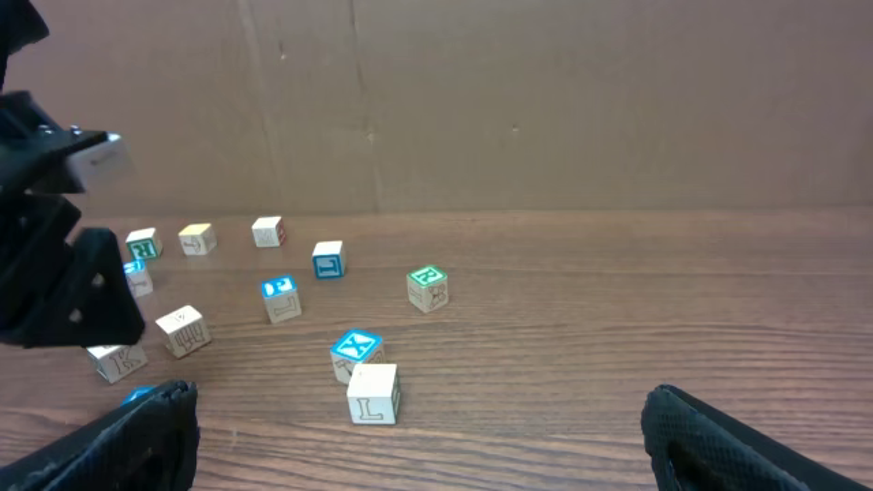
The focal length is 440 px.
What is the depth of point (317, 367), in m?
0.363
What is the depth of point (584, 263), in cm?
48.0
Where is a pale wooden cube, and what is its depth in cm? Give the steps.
Pixel: (374, 383)
Edge pixels: (373, 364), (373, 423)
Apparent size = 423 − 364 = 59 px
Real size ≈ 3.9 cm
Distance = focal length × real size ÷ apparent size = 440 × 3.9 ÷ 59 = 29.1 cm
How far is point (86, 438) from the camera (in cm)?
6.7
